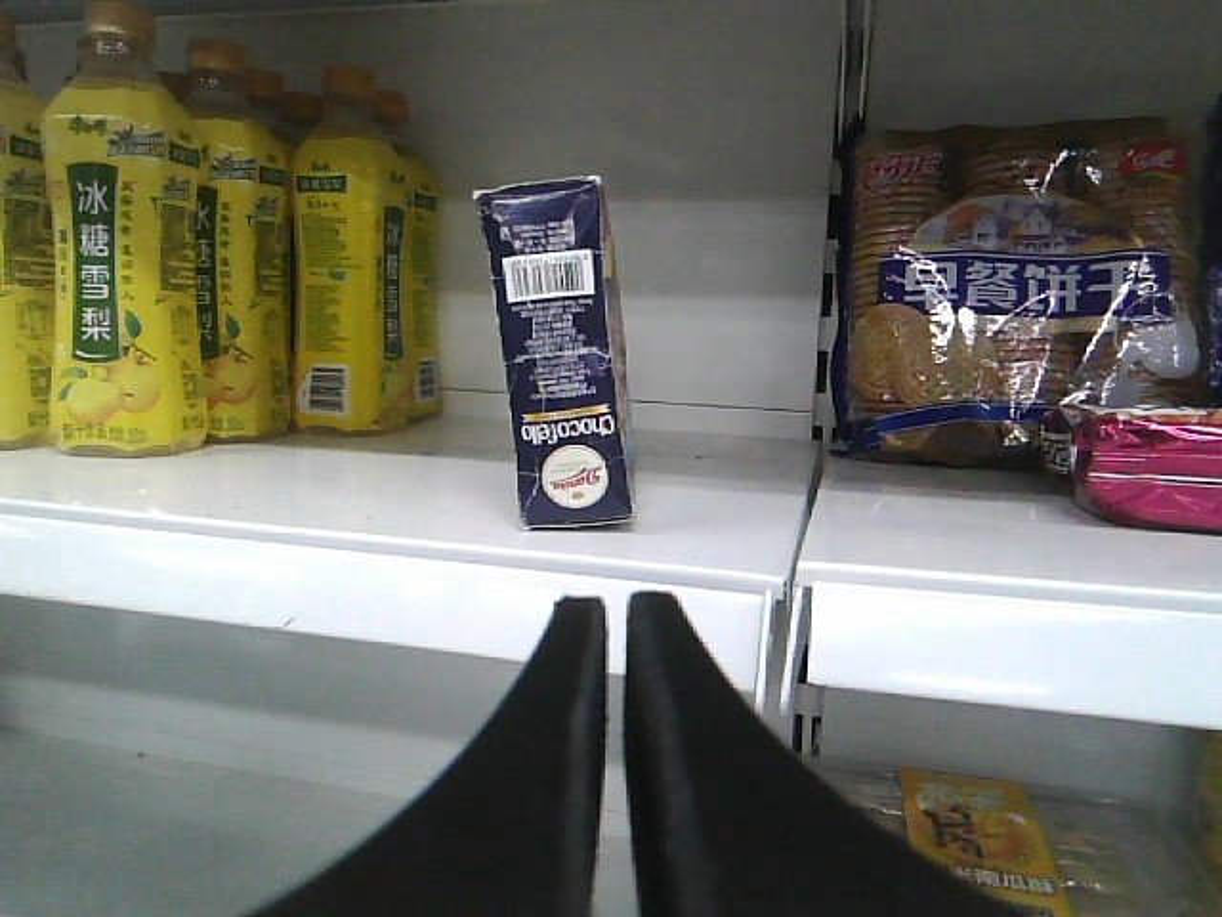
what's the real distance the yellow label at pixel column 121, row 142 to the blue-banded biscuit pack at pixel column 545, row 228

About 24.1 centimetres apart.

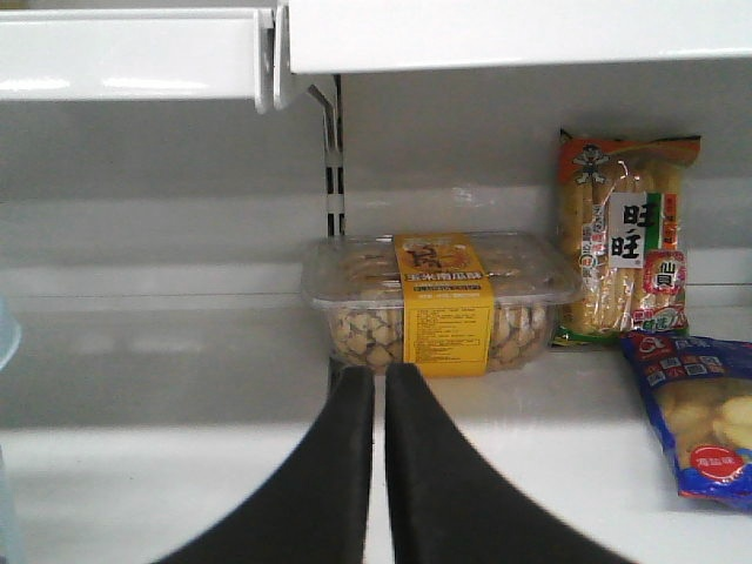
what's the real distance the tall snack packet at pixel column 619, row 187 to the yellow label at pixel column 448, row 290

About 20.6 centimetres apart.

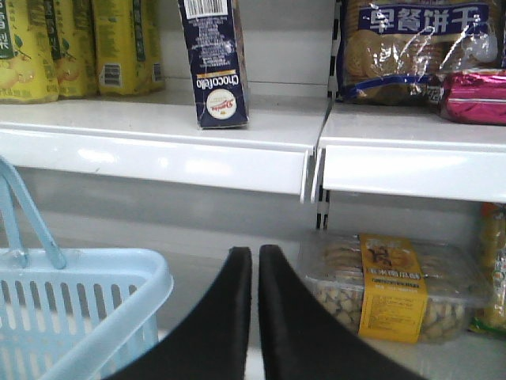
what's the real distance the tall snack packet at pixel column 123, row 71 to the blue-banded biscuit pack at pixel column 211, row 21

About 26.8 centimetres apart.

